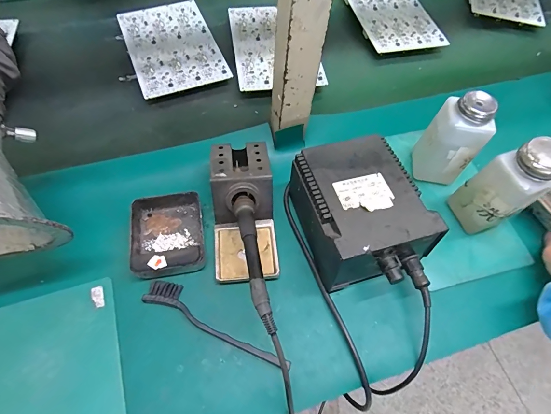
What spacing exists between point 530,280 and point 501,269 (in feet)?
0.106

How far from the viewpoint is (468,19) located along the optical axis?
0.624m

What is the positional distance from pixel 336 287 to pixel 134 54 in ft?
1.523

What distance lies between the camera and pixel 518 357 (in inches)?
41.49

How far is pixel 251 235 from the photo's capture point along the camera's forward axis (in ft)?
1.063

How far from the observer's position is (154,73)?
506 millimetres

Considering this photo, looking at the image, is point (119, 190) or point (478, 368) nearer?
point (119, 190)

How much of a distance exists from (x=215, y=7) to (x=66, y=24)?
0.871ft

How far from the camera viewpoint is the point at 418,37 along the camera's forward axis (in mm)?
576

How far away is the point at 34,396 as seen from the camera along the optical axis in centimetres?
30.6

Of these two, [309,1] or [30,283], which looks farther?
[30,283]

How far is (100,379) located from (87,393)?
0.014 metres

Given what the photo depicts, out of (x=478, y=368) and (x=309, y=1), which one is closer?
(x=309, y=1)

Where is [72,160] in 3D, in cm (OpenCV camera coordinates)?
(-28.2, -6.4, 46.1)

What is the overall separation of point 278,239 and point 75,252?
0.765 feet

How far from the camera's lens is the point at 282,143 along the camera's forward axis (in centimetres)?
44.3

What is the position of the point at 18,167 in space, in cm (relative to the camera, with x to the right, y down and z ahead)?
(-31.1, -4.7, 40.3)

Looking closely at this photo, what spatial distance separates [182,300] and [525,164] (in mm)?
372

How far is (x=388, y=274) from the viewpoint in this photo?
1.081ft

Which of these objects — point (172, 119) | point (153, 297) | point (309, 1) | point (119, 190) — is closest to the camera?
point (309, 1)

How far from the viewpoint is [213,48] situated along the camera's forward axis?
0.538 metres

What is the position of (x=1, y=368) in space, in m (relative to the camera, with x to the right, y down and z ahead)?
(-0.263, 0.155, 0.318)

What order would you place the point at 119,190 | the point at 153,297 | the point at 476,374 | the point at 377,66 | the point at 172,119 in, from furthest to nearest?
the point at 476,374 > the point at 377,66 > the point at 172,119 > the point at 119,190 > the point at 153,297
